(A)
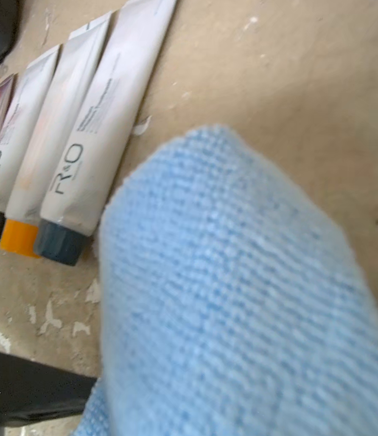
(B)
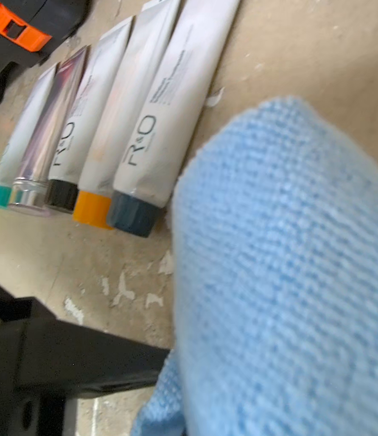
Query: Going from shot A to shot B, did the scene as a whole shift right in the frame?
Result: yes
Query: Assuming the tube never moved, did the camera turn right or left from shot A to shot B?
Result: left
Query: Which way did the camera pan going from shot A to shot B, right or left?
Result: left
